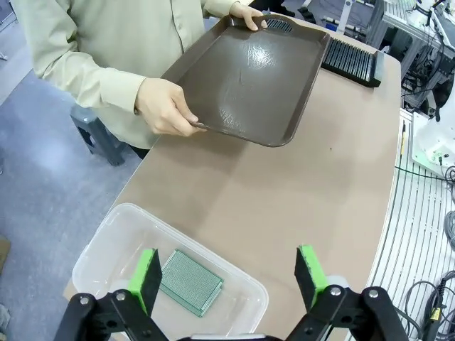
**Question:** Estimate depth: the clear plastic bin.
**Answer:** The z-distance from the camera to the clear plastic bin is 484 millimetres.

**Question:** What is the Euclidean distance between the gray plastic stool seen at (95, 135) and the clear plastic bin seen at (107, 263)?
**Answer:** The distance of the gray plastic stool seen at (95, 135) from the clear plastic bin seen at (107, 263) is about 1092 millimetres.

